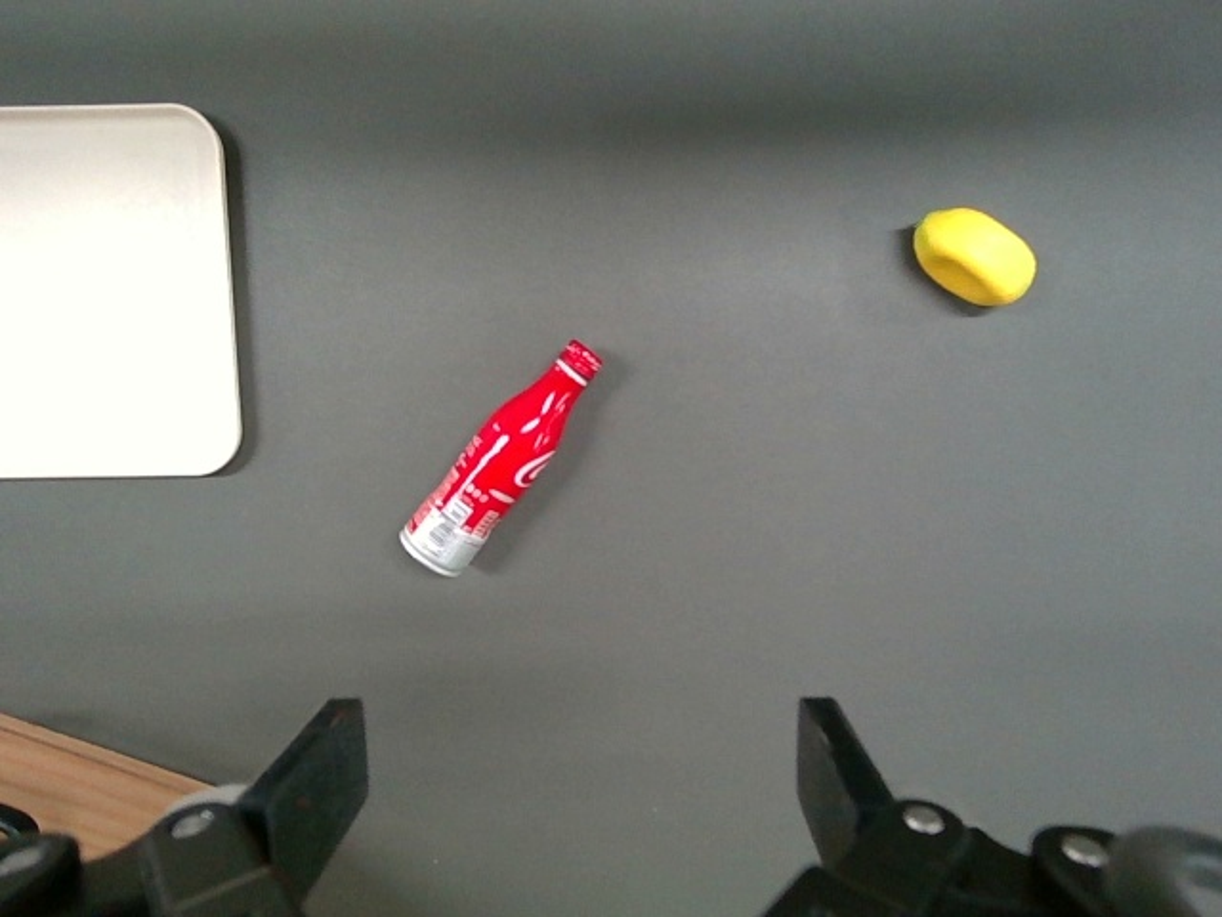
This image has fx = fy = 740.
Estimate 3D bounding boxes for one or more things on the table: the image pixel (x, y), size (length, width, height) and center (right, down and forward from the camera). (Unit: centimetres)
- yellow lemon: [969, 253], [8.3, 5.0, 5.6], [24.8, -13.9, 51.0] cm

